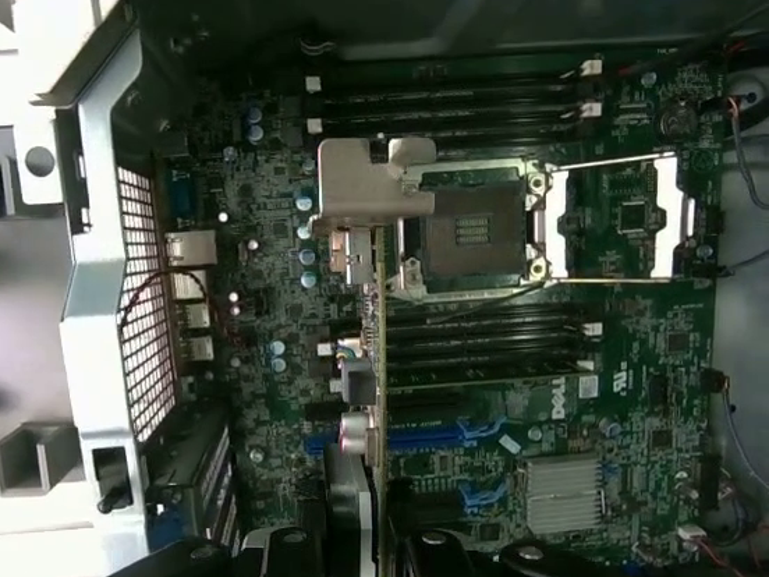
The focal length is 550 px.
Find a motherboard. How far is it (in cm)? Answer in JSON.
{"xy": [528, 324], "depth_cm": 31.0}
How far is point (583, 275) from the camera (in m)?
0.310
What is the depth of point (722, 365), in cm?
32.5
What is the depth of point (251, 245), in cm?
29.2
